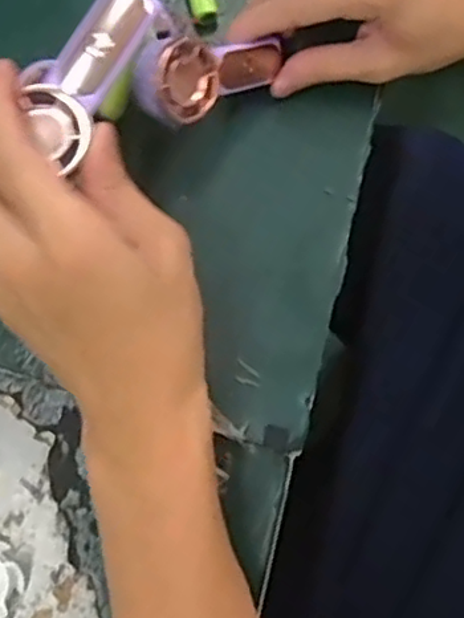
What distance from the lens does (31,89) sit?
284mm

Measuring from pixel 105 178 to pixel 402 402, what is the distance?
1.191ft

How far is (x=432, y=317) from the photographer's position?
1.919 feet

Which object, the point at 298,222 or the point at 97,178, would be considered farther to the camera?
the point at 298,222

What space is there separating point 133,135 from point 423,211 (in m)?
0.271

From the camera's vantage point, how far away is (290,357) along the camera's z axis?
381 mm

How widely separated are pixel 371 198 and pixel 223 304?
9.28 inches

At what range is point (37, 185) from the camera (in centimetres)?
25.8

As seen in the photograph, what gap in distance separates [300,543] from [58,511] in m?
0.241

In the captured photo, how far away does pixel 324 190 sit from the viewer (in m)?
0.396

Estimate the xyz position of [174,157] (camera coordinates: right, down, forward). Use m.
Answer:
(-0.030, -0.080, 0.390)

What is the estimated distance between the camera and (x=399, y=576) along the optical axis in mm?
553

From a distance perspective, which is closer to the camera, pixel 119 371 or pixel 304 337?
pixel 119 371

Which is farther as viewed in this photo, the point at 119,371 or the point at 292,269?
the point at 292,269

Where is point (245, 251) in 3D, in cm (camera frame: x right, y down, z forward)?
(0.7, -3.1, 39.2)

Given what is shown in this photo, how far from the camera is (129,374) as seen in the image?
0.285 metres

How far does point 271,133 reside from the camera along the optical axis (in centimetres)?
39.7

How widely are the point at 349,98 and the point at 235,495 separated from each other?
210 millimetres

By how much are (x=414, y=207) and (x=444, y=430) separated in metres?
0.163

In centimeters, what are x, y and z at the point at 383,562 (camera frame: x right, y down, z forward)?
(10.2, 16.8, 55.7)

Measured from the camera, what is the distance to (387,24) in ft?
1.192
